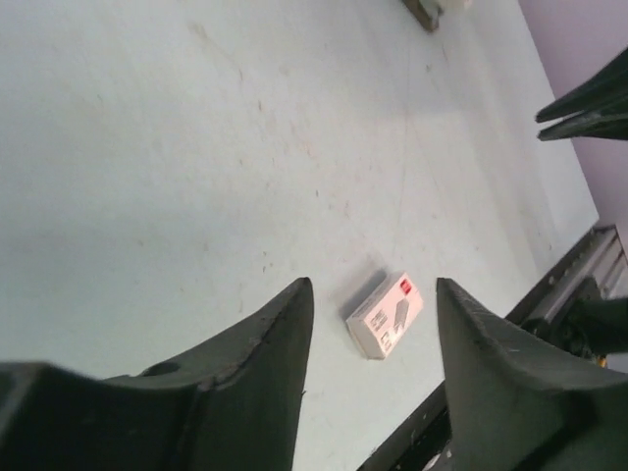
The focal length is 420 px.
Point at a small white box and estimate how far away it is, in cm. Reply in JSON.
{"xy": [380, 321], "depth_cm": 25.8}
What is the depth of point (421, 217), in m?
0.344
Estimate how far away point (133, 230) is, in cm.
18.8
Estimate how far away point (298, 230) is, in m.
0.253
